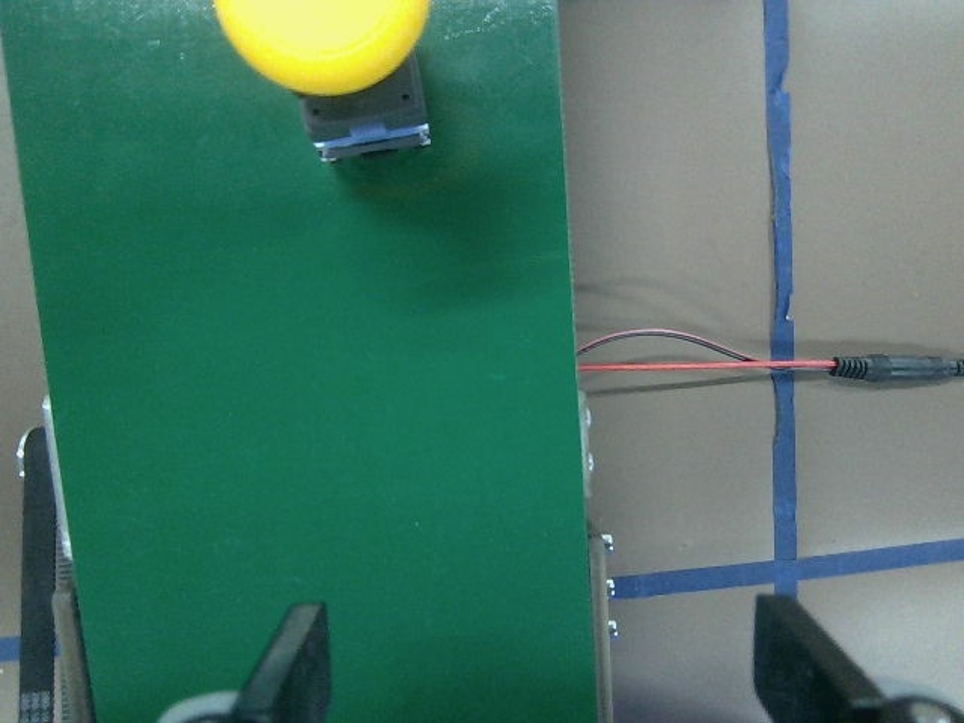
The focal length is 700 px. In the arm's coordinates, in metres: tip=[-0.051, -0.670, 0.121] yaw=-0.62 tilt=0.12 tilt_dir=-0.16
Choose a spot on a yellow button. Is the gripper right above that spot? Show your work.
Yellow button: at (321, 44)
Going straight down, the gripper lands at: (507, 544)
Offset right in the image ≈ -0.042 m
Offset up in the image ≈ 0.117 m
Image right, in the arm's axes = (cos(yaw), sin(yaw)) = (cos(-0.62), sin(-0.62)) = (0.814, -0.581)
Image up, in the arm's axes = (-sin(yaw), cos(yaw)) = (0.581, 0.814)
Move = offset right * image right + offset up * image up = -0.042 * (0.814, -0.581) + 0.117 * (0.581, 0.814) = (0.034, 0.120) m
Target = tip + move = (-0.051, -0.670) + (0.034, 0.120) = (-0.017, -0.550) m
Distance to move = sqrt(0.034^2 + 0.120^2) = 0.125 m
Lined up (within 0.02 m)? 0.125 >= 0.02, so no
